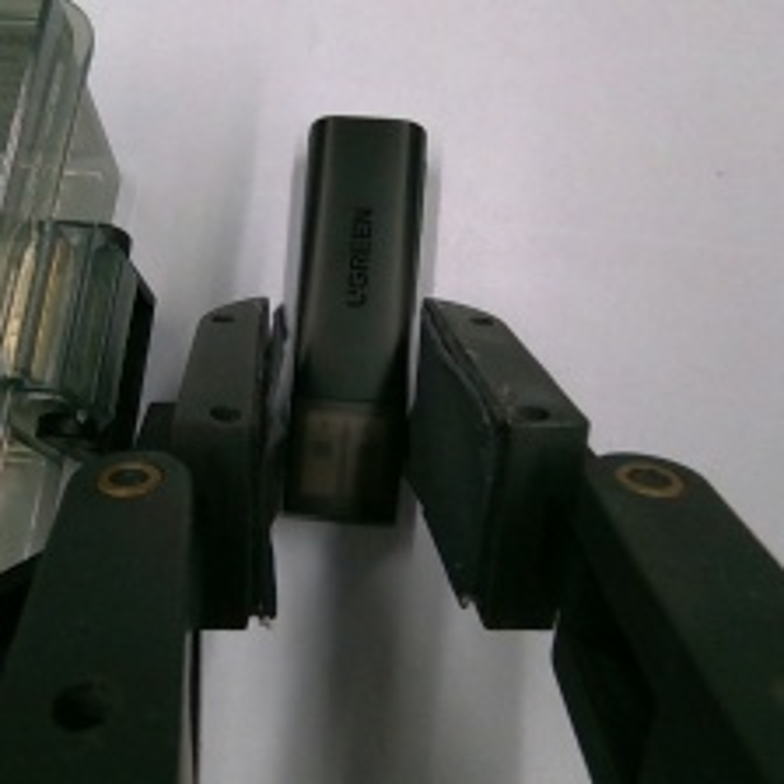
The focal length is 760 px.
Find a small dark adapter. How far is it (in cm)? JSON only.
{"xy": [355, 313], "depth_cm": 10.1}
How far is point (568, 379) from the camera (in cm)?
11.4
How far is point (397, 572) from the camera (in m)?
0.11
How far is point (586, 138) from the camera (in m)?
0.13
